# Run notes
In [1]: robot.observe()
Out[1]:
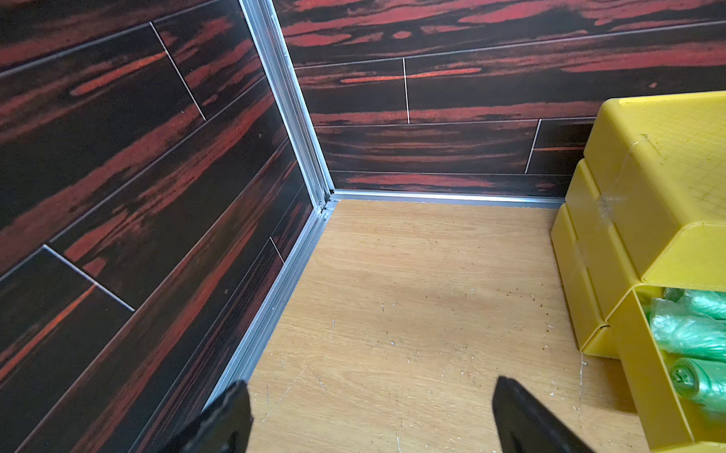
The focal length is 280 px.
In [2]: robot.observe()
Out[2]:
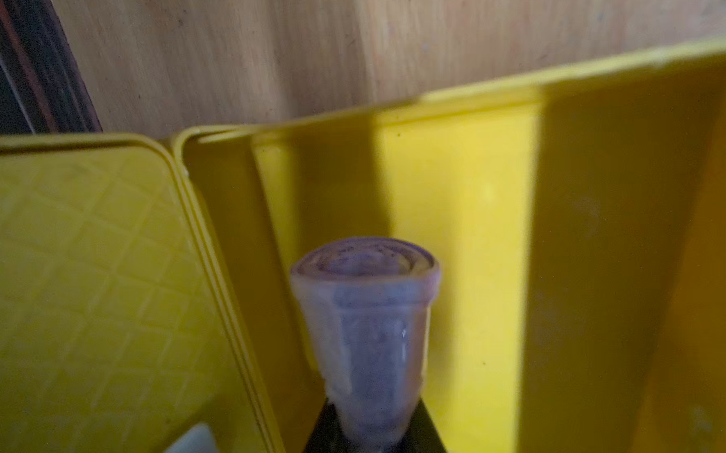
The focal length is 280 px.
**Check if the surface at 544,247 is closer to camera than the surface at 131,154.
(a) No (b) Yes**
(a) No

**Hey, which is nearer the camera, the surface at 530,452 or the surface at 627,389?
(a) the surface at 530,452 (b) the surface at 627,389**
(b) the surface at 627,389

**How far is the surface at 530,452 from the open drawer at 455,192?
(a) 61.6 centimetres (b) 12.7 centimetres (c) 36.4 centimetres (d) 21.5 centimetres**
(b) 12.7 centimetres

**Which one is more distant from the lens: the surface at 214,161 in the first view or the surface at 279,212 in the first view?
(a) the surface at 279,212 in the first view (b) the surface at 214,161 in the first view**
(a) the surface at 279,212 in the first view

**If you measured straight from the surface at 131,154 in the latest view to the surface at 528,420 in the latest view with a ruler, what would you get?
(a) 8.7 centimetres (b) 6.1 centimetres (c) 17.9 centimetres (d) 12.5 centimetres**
(c) 17.9 centimetres

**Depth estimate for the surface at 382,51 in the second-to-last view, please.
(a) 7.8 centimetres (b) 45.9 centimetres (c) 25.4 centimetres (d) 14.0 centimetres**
(b) 45.9 centimetres

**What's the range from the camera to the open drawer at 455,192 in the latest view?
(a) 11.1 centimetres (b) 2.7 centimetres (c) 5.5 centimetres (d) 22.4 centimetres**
(a) 11.1 centimetres

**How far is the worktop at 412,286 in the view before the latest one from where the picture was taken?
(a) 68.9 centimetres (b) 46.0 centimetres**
(b) 46.0 centimetres

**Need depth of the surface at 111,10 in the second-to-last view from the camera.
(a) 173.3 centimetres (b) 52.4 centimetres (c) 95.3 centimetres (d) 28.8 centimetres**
(d) 28.8 centimetres

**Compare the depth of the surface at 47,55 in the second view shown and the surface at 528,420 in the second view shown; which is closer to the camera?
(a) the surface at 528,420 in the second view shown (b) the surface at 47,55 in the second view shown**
(a) the surface at 528,420 in the second view shown

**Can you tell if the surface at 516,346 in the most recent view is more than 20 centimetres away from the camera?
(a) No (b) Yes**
(a) No

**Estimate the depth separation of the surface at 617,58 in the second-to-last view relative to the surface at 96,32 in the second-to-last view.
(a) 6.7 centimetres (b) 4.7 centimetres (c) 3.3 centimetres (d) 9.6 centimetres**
(d) 9.6 centimetres

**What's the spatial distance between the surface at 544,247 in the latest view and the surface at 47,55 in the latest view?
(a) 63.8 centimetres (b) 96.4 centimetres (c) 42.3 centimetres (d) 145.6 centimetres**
(c) 42.3 centimetres

